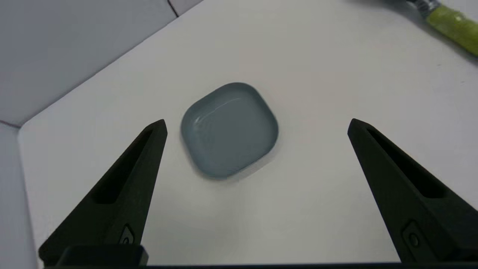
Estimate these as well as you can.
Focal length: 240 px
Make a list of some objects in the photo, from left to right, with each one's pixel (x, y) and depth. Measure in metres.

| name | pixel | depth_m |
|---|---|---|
| gray square plate | [230, 128] | 0.373 |
| green handled utensil | [452, 23] | 0.326 |

